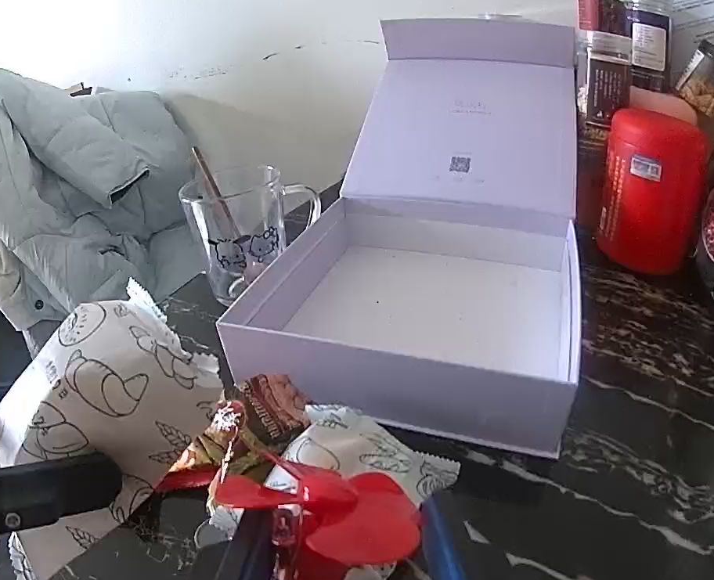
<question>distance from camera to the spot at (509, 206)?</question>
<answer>41.4 cm, roughly.</answer>
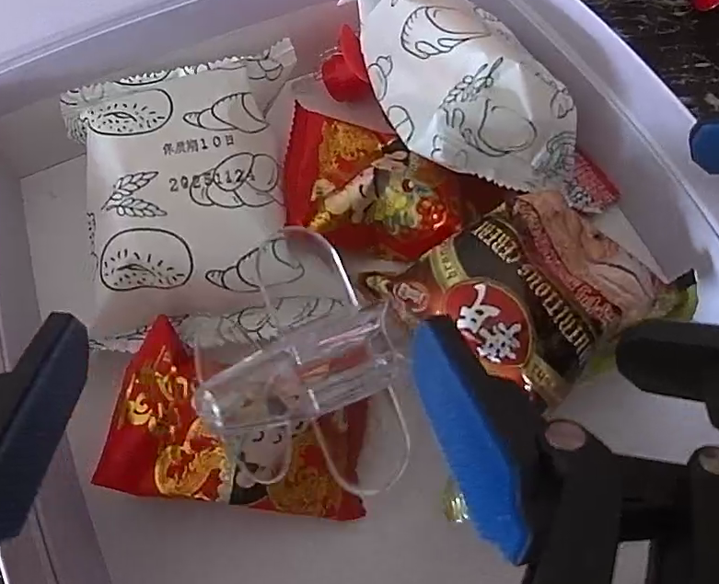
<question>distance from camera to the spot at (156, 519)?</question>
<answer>15.3 cm, roughly.</answer>
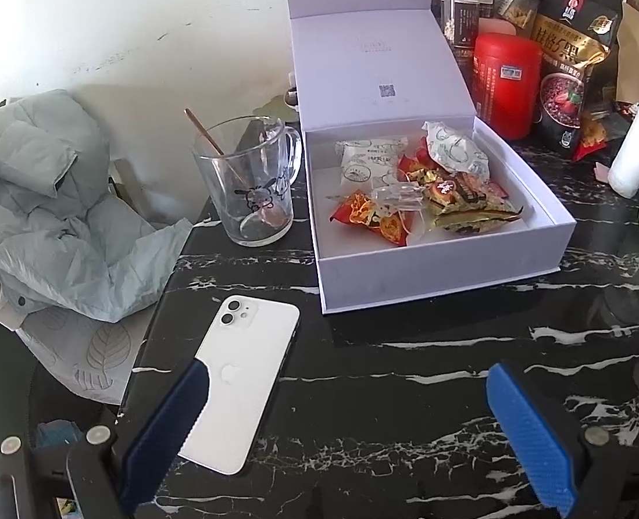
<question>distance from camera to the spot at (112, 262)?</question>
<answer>72.4 cm, roughly.</answer>
